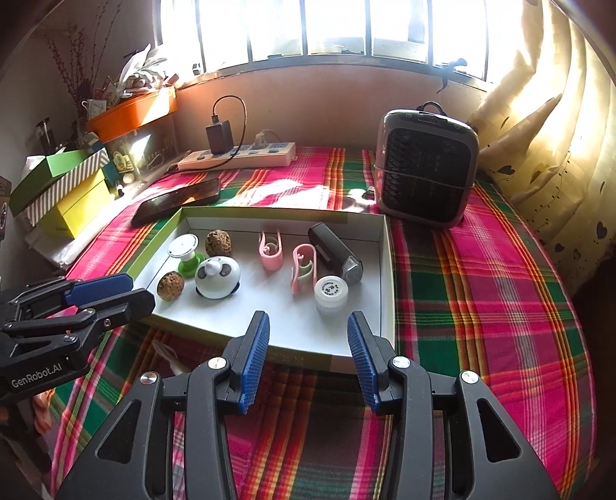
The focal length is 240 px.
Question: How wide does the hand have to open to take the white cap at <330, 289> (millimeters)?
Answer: 26

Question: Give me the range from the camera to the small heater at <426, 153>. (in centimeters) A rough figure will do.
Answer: 21

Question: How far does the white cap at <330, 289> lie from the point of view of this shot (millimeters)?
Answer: 185

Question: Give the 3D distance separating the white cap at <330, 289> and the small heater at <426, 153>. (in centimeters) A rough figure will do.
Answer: 17

